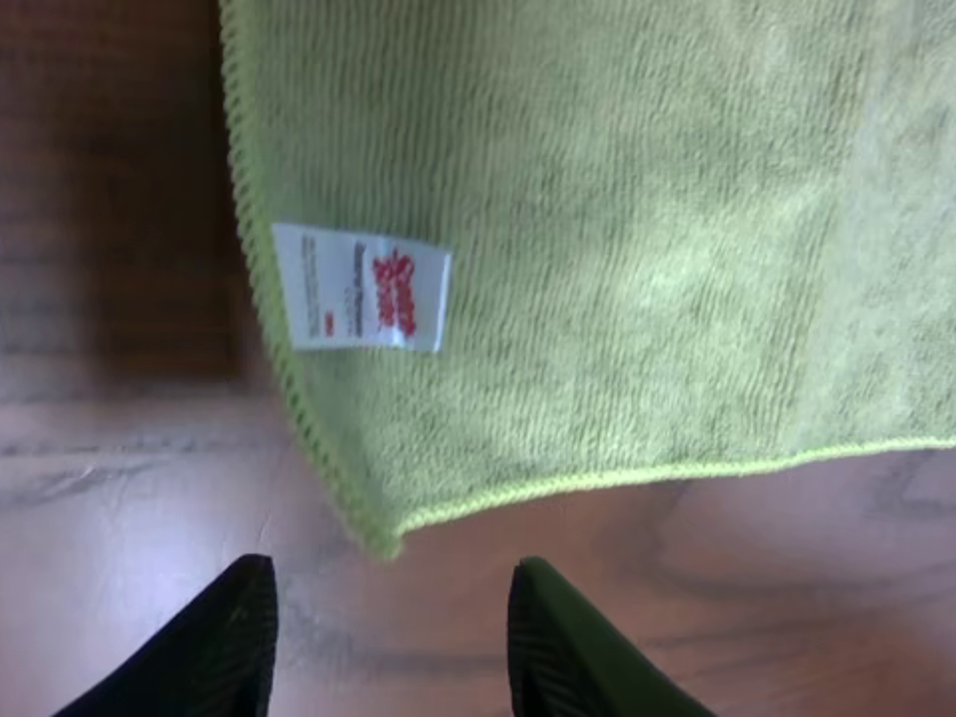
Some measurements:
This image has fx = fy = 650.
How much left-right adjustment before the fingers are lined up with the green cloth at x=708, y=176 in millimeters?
My estimate is 71 mm right.
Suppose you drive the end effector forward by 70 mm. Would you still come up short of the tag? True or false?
false
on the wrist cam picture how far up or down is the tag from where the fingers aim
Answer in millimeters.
Offset is 31 mm up.
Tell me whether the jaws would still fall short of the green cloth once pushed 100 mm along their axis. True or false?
false
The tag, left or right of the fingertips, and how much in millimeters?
3 mm left, more or less.
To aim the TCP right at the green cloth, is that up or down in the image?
Direction: up.
